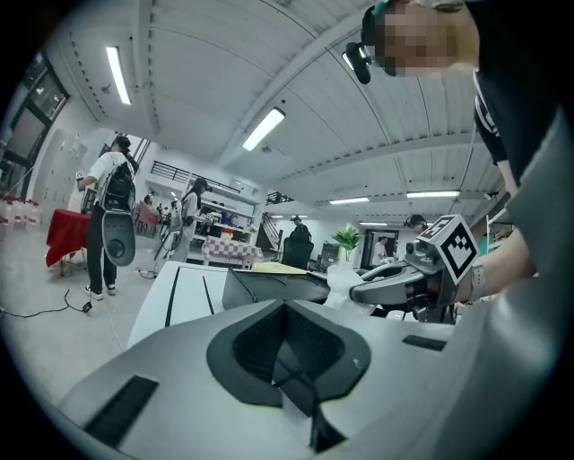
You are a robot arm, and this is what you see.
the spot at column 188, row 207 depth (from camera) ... 151.4cm
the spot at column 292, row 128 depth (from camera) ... 210.2cm
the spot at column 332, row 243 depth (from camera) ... 515.6cm
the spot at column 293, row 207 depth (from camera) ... 501.5cm
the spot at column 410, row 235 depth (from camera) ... 451.7cm
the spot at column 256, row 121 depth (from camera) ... 201.3cm
